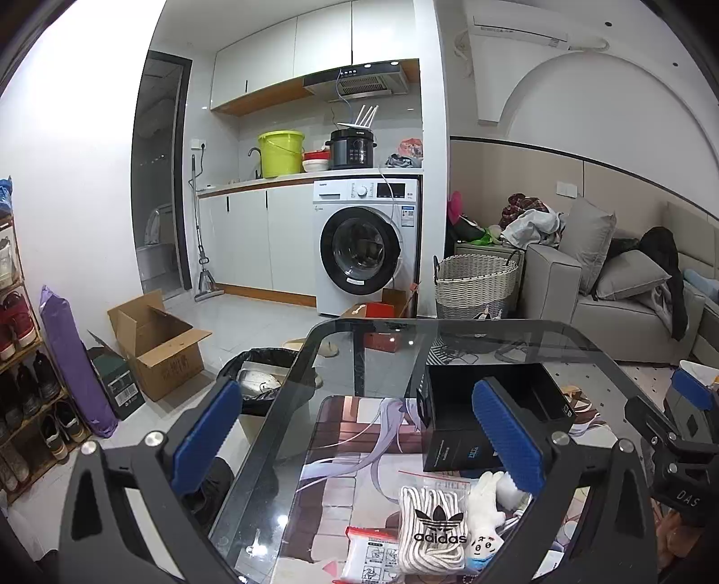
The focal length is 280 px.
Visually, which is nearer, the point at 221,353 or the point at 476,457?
the point at 476,457

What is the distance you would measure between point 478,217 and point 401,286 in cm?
81.7

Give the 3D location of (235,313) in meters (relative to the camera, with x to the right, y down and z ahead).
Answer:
(-0.846, 0.101, 1.779)

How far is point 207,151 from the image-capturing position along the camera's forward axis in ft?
6.246

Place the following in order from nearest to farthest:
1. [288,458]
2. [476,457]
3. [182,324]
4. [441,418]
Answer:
[476,457] < [288,458] < [441,418] < [182,324]

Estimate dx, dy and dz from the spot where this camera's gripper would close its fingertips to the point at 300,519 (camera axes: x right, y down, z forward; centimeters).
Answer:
(-5.5, 18.1, 7.2)

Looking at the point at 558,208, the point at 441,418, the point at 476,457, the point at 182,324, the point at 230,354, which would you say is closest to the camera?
the point at 476,457

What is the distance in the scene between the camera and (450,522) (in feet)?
0.560

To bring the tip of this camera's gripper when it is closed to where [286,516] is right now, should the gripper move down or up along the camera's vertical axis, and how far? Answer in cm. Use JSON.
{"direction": "down", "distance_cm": 18.2}

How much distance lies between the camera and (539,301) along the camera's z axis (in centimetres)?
113.2

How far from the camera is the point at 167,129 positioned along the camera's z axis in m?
1.573

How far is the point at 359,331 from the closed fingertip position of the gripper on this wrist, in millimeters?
516

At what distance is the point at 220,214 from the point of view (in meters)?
1.911

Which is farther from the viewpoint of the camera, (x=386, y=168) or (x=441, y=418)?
(x=386, y=168)

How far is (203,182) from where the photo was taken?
76.79 inches

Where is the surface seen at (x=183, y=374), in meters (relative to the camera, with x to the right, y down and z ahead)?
(-0.770, 0.335, 1.015)

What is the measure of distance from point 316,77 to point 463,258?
1.575m

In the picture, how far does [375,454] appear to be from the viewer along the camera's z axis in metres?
0.289

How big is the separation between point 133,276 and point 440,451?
56.40 inches

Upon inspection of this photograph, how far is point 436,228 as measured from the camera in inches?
54.32

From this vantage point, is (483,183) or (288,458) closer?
(288,458)

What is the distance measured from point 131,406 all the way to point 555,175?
2.736m

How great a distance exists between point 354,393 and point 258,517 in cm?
24.4

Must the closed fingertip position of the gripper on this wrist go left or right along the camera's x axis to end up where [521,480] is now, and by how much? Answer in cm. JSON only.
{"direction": "right", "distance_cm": 5.1}

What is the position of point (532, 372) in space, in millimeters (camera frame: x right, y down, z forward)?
(247, 104, 324)

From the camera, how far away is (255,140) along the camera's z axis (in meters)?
2.142

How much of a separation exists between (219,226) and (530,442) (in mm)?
2295
